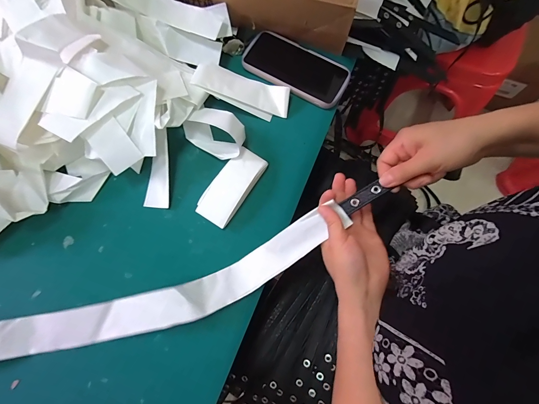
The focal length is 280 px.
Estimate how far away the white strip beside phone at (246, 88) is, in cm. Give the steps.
Edges: (191, 77), (288, 108)
Physical size across the line of sight ≈ 15.7 cm
Size in pixels = sqrt((288 - 191)^2 + (108 - 77)^2) = 102 px
Distance = focal length * physical size / size in pixels = 280 * 15.7 / 102 = 43.1 cm
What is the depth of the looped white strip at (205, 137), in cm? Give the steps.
Edges: (184, 133), (245, 133)
Physical size across the line of sight ≈ 9.0 cm
Size in pixels = 245 - 184 = 61 px
Distance = focal length * physical size / size in pixels = 280 * 9.0 / 61 = 41.3 cm
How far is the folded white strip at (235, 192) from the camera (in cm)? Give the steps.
Edges: (254, 153), (208, 220)
Physical size across the line of sight ≈ 11.6 cm
Size in pixels = sqrt((254 - 208)^2 + (220 - 153)^2) = 81 px
Distance = focal length * physical size / size in pixels = 280 * 11.6 / 81 = 40.1 cm
